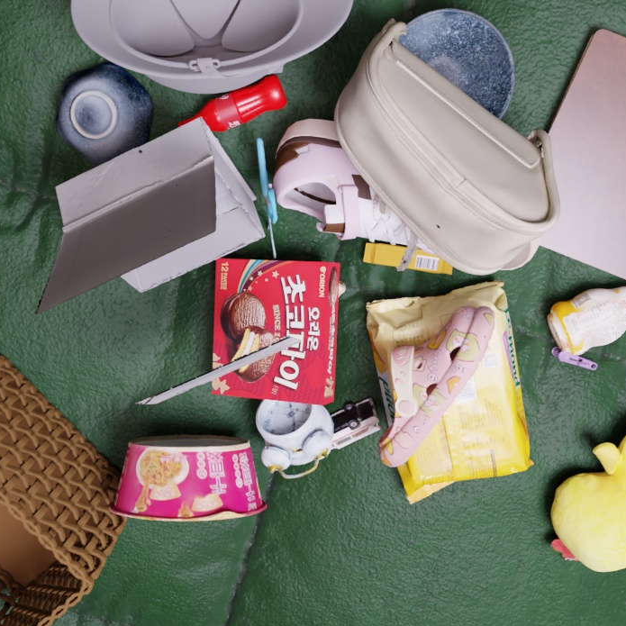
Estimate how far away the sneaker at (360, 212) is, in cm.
84.9
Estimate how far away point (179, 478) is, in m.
0.900
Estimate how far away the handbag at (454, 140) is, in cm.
78.8
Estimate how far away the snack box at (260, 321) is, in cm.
91.5
